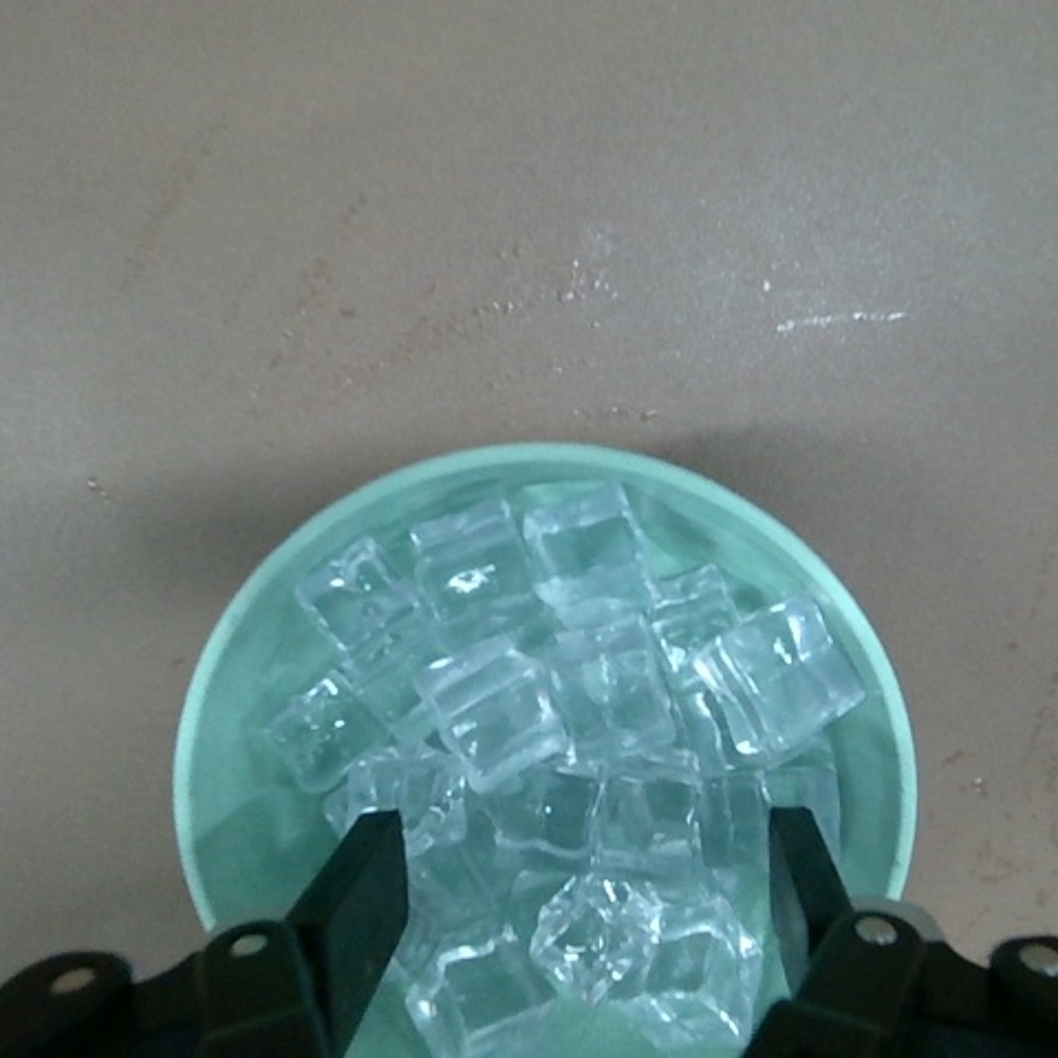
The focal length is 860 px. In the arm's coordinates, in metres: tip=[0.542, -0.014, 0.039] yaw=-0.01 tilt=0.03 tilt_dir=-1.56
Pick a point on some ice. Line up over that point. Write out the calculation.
Ice: pixel (554, 730)
Going straight down, the gripper lands at: (587, 828)
Gap right in the image: about -0.006 m
Gap up in the image: about 0.020 m
Image right, in the arm's axes = (cos(yaw), sin(yaw)) = (cos(-0.01), sin(-0.01)) = (1.000, -0.010)
Image up, in the arm's axes = (-sin(yaw), cos(yaw)) = (0.010, 1.000)
Move = gap right * image right + gap up * image up = -0.006 * (1.000, -0.010) + 0.020 * (0.010, 1.000) = (-0.006, 0.020) m
Goal = tip + move = (0.542, -0.014) + (-0.006, 0.020) = (0.536, 0.006) m
Length of the move = sqrt((-0.006)^2 + 0.020^2) = 0.021 m
Lined up to begin with (within 0.02 m)? 0.021 >= 0.02, so no
